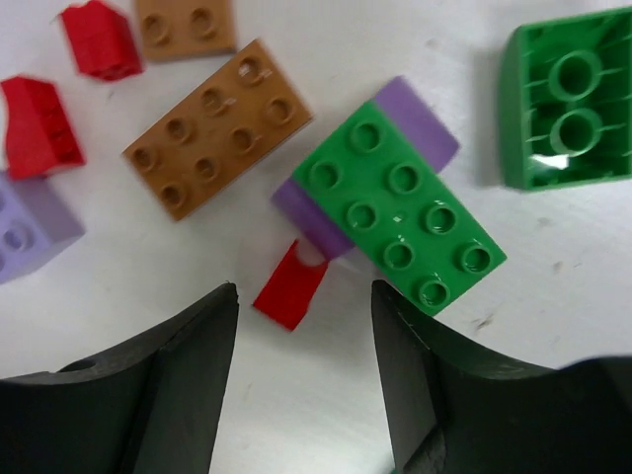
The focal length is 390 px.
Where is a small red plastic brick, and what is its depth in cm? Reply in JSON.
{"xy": [291, 286], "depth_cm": 13.6}
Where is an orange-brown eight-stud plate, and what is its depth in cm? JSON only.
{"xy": [217, 128], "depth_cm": 13.3}
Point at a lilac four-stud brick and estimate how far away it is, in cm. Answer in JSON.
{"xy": [25, 226], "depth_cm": 13.6}
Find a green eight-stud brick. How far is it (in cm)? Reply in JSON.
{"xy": [395, 212], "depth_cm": 11.5}
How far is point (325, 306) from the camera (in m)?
0.155
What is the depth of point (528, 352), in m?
0.152
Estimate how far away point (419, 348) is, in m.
0.083
